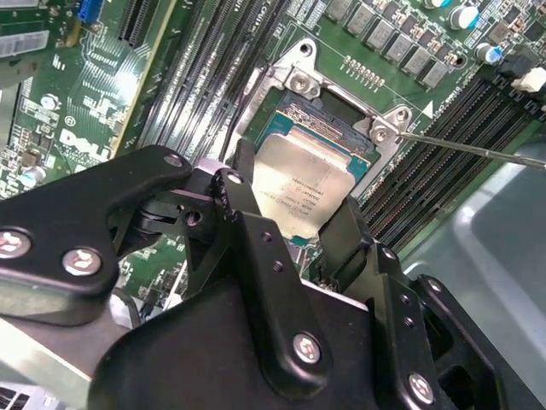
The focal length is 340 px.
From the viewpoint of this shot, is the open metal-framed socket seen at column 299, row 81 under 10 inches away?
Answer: Yes.
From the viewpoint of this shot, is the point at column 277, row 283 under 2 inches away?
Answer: No.
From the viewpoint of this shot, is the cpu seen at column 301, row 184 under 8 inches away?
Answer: Yes.
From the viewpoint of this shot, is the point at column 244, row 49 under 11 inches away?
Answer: Yes.
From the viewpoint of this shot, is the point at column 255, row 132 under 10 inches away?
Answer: Yes.
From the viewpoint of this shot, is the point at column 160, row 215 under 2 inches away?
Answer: No.
